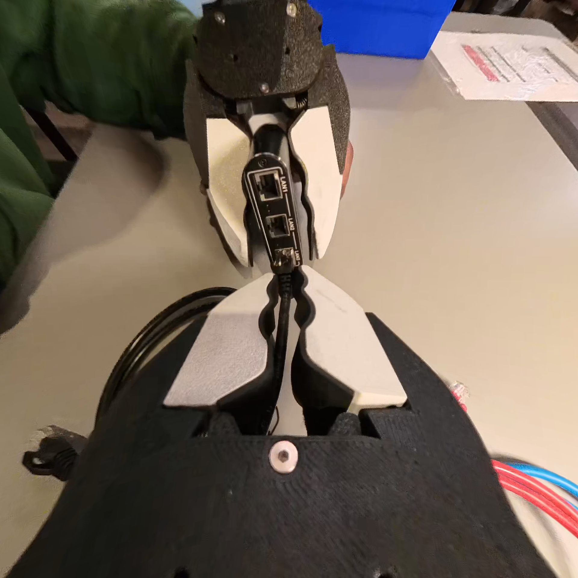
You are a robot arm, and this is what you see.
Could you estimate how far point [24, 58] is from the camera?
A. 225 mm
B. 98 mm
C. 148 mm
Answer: A. 225 mm
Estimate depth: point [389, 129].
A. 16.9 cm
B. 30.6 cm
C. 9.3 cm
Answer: B. 30.6 cm
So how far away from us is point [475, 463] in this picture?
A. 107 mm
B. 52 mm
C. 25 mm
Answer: B. 52 mm
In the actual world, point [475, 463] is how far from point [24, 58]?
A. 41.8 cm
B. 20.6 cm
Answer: A. 41.8 cm
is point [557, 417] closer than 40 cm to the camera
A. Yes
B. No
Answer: A. Yes
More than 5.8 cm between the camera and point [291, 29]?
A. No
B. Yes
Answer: B. Yes
